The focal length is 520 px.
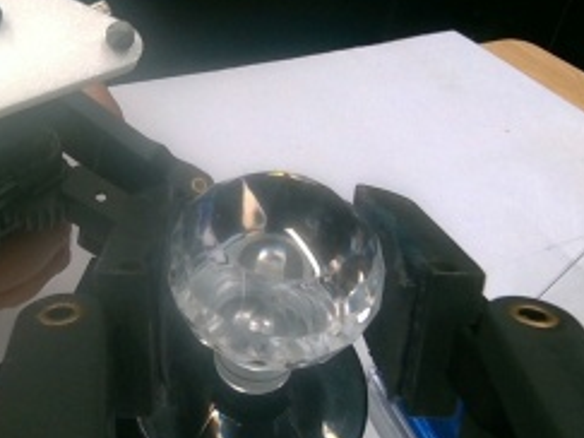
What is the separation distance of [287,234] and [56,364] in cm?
4.1

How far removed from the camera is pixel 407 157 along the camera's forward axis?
0.396 meters

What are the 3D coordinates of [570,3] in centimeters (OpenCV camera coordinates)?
(64.4, -50.4, 130.8)

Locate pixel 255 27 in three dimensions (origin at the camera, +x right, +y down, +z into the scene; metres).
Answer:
(-0.082, -0.420, 1.141)

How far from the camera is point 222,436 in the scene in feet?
0.319

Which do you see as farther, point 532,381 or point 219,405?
point 219,405

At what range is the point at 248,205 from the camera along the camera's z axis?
0.088 meters

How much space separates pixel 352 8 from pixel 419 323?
4.241 feet

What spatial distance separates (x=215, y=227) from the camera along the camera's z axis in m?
0.087

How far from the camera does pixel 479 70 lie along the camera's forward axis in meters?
0.509

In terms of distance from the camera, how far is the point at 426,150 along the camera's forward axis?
40.6cm

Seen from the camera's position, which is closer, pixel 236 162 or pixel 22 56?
pixel 22 56

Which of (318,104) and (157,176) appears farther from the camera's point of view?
(318,104)

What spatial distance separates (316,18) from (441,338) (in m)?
1.237

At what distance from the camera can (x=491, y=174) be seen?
1.285ft

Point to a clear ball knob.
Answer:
(272,270)

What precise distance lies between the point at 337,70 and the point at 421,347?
0.430 metres

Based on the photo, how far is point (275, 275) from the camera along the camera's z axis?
83 millimetres
